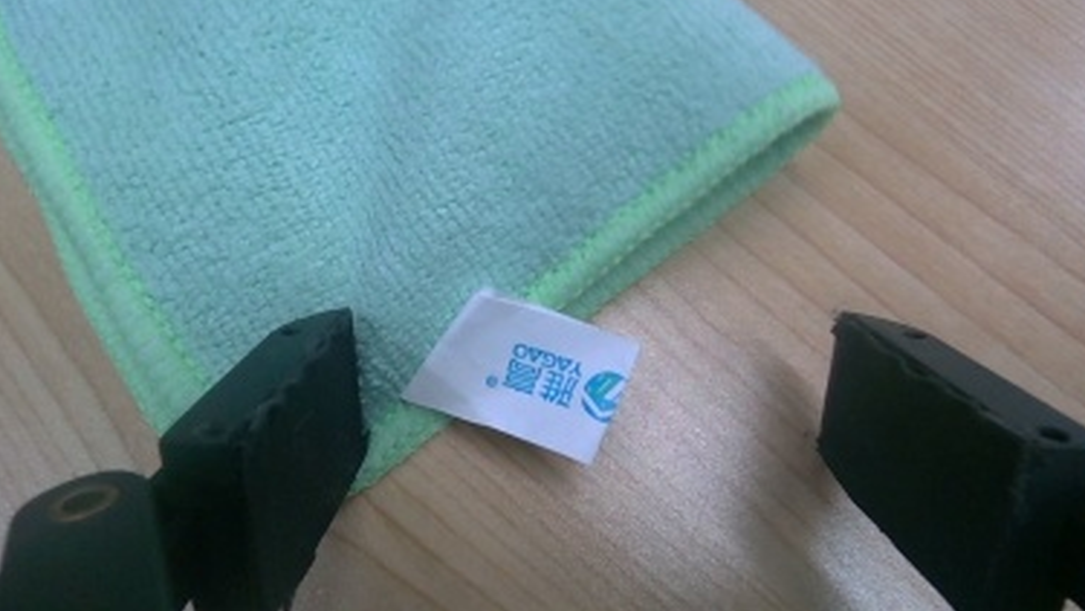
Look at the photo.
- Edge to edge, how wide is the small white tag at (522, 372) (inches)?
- ~1.1 in
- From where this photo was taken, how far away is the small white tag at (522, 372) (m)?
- ~0.089 m
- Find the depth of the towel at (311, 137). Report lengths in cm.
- ~10.2 cm
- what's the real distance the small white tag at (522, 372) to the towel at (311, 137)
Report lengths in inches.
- ~2.0 in
